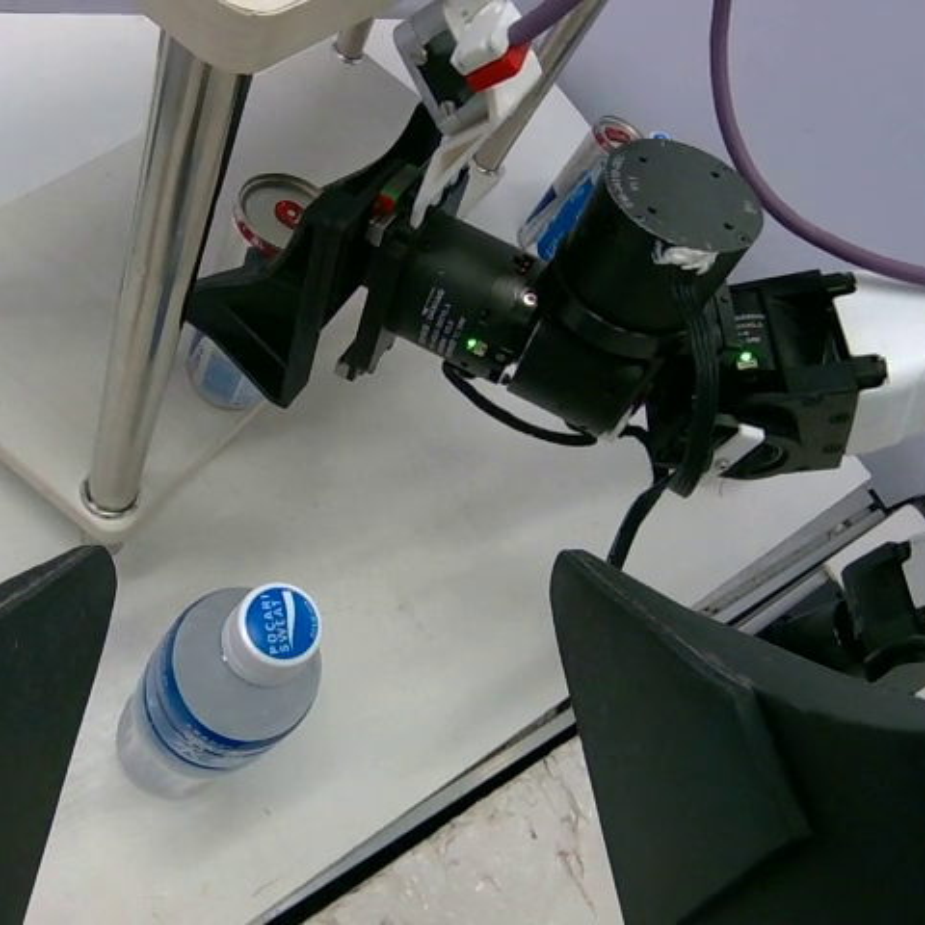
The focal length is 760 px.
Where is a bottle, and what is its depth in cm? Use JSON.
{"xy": [228, 683], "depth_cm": 25.7}
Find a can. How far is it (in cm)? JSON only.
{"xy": [266, 211], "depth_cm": 34.8}
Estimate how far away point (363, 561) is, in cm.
50.4
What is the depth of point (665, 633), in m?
0.097
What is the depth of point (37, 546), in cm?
43.1
